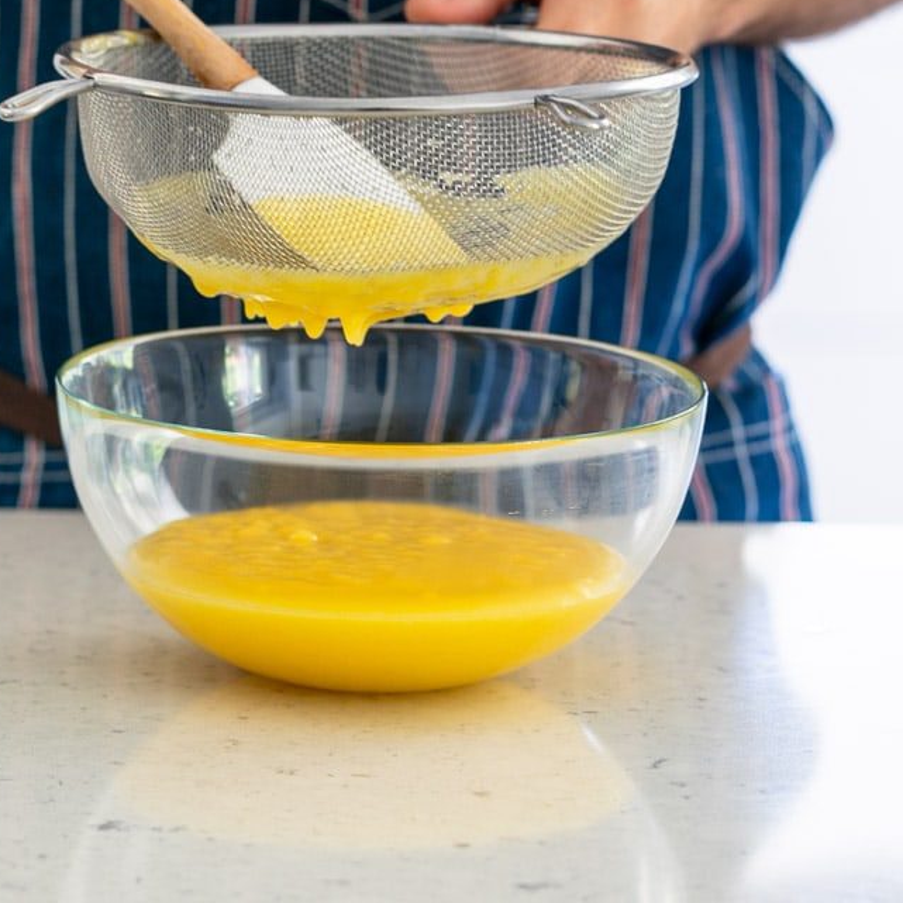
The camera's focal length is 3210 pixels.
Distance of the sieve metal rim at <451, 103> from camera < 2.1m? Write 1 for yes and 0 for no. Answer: 1
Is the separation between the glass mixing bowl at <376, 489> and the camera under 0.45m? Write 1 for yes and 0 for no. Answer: 0
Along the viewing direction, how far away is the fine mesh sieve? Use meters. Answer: 1.005
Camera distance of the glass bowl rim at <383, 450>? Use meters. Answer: 0.980
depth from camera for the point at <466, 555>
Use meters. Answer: 0.993
